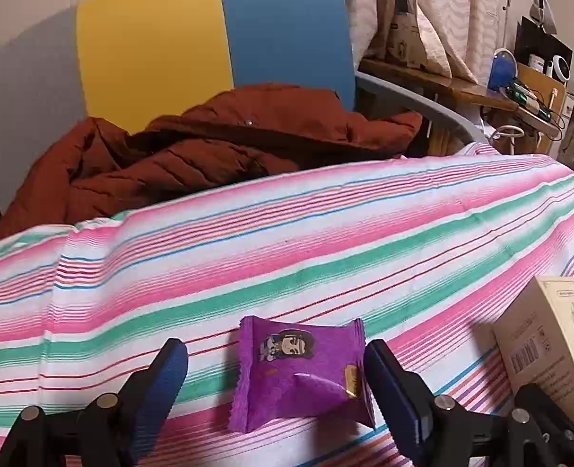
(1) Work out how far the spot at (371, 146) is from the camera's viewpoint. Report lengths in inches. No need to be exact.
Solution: Depth: 13 inches.
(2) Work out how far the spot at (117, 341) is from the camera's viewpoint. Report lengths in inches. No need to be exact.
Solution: Depth: 5 inches.
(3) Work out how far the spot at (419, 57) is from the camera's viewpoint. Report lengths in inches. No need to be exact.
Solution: Depth: 33 inches.
